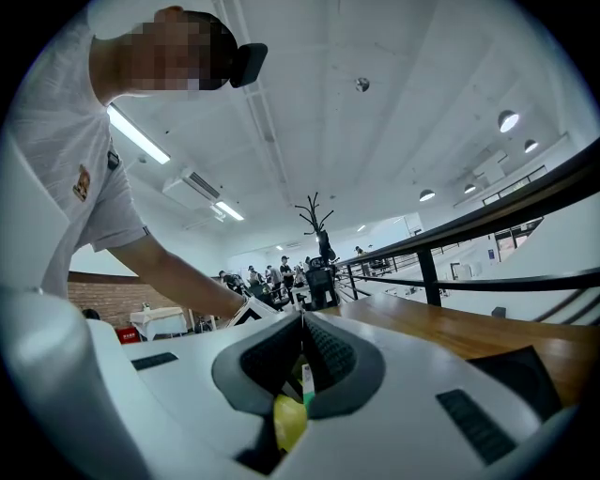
[INFO] the spot at (x=305, y=287) z distance from camera: 257 centimetres
[INFO] the spot at (x=397, y=309)-the spot at (x=230, y=186) closer to camera: The spot at (x=397, y=309)
[INFO] farthest of the spot at (x=170, y=217) and the spot at (x=250, y=215): The spot at (x=250, y=215)
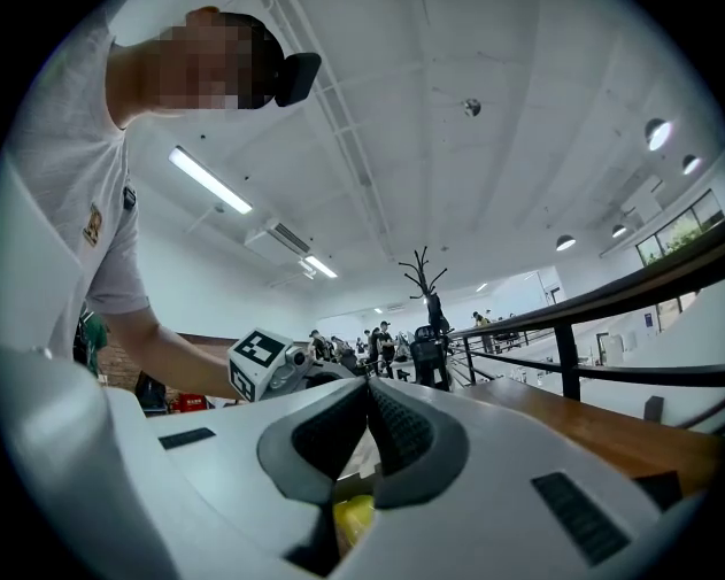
[INFO] the spot at (x=331, y=316) z distance from camera: 599 centimetres
[INFO] the spot at (x=309, y=321)-the spot at (x=498, y=156) closer to camera: The spot at (x=498, y=156)
[INFO] farthest of the spot at (x=307, y=187) and the spot at (x=334, y=304): The spot at (x=334, y=304)
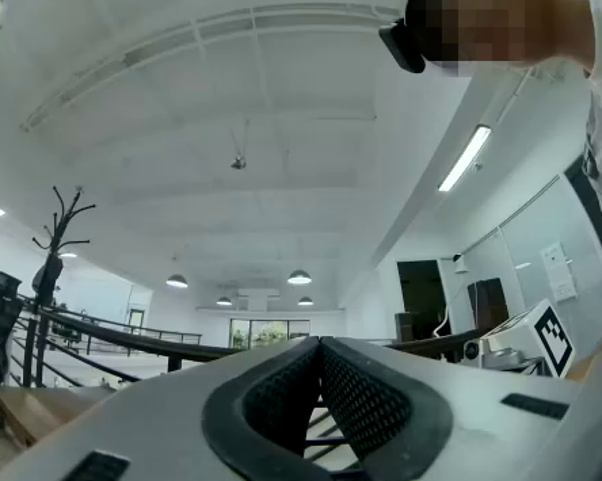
[INFO] the spot at (x=262, y=109) z distance from camera: 262 centimetres
[INFO] farthest of the spot at (x=140, y=126) and the spot at (x=145, y=174): The spot at (x=145, y=174)
